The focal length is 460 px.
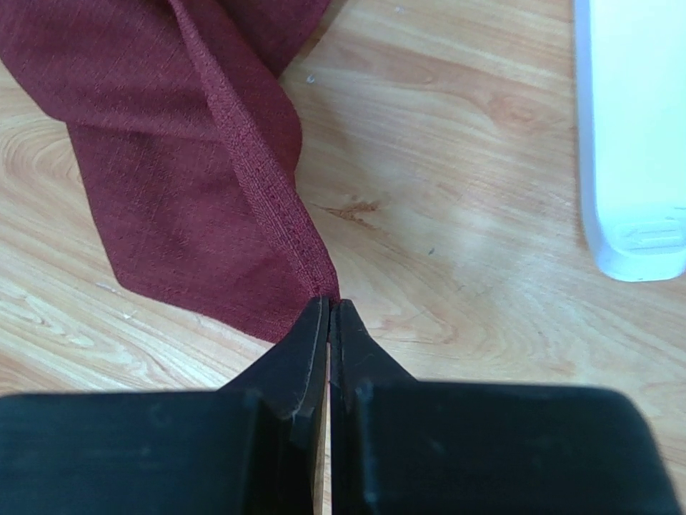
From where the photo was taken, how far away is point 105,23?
197mm

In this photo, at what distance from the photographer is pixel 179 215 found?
0.22 m

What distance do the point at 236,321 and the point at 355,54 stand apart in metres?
0.13

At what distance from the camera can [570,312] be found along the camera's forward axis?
0.19 metres

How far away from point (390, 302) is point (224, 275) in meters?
0.08

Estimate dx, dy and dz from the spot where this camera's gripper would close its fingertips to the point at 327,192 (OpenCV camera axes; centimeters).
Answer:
(-0.2, -4.5, 5.6)

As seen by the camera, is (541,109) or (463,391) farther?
(541,109)

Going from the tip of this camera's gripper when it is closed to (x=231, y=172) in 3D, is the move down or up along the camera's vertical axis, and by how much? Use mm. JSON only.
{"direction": "up", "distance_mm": 56}

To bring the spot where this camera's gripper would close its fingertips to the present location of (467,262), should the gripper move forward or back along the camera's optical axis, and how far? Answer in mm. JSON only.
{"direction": "forward", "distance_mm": 49}

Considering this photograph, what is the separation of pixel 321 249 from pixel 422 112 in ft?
0.25

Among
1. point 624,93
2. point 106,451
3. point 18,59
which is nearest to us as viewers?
point 106,451

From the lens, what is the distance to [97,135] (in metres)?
0.21

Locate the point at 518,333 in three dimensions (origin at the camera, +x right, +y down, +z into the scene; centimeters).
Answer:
(7.5, 3.3, 19.9)

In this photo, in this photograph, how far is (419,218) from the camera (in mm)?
199

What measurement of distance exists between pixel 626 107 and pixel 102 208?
220mm

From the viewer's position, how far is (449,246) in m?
0.20

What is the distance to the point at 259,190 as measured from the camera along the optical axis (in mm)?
162

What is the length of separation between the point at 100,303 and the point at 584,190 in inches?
9.48

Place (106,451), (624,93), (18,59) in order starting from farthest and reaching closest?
(18,59)
(624,93)
(106,451)

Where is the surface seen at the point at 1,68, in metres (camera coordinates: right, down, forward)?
(-0.178, -0.099, 0.232)

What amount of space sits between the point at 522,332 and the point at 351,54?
0.14m

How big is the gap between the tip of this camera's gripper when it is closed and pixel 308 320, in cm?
2.9

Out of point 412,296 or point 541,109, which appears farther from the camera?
point 412,296

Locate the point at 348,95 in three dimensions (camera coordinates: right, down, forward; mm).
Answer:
(2, -69, 195)

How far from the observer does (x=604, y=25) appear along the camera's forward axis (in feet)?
0.50

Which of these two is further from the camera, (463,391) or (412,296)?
(412,296)

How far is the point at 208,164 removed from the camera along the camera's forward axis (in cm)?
21.1
